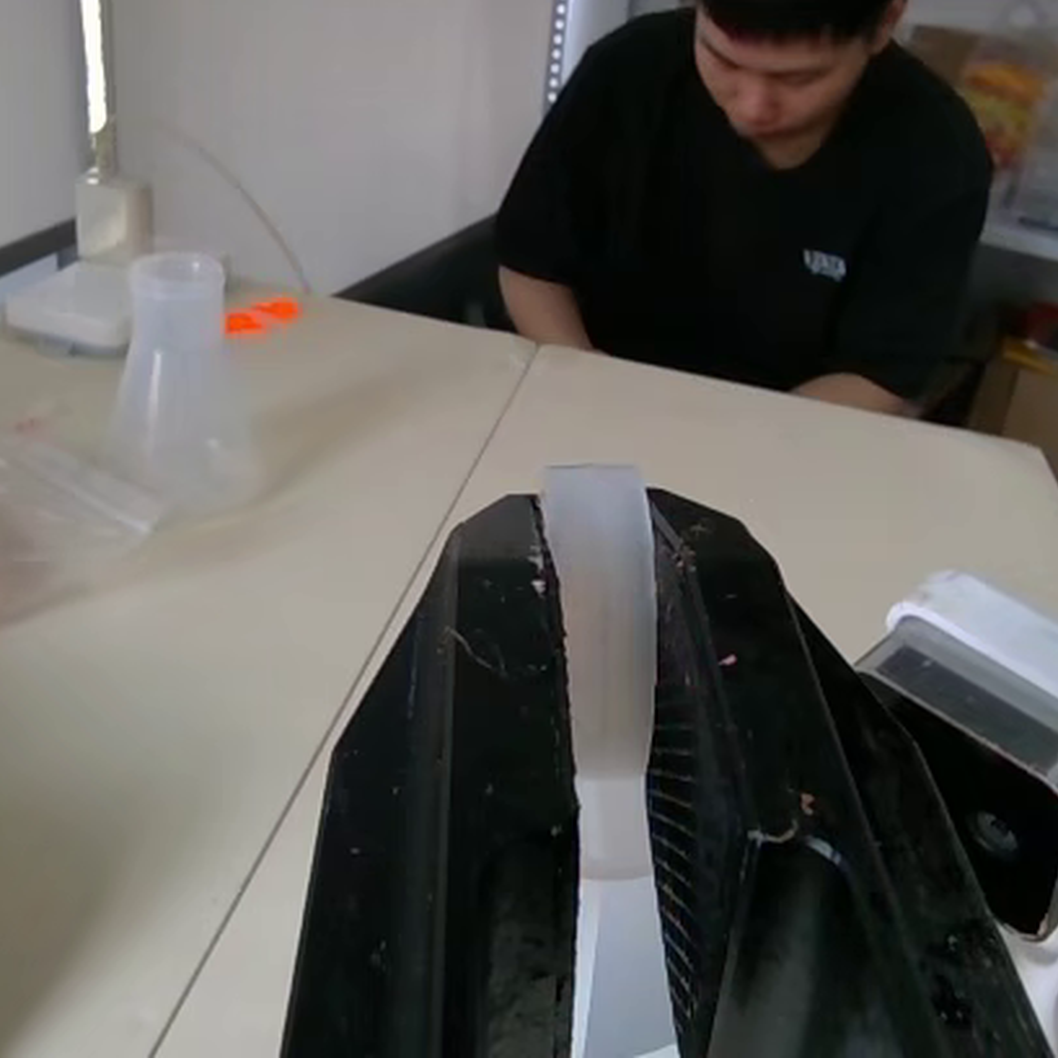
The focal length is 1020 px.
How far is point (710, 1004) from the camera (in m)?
0.063
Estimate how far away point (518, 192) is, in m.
1.086
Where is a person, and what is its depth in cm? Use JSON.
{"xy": [772, 156], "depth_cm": 96.5}
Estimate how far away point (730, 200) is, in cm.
100.1
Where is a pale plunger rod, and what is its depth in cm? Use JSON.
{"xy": [598, 671], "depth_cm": 8.6}
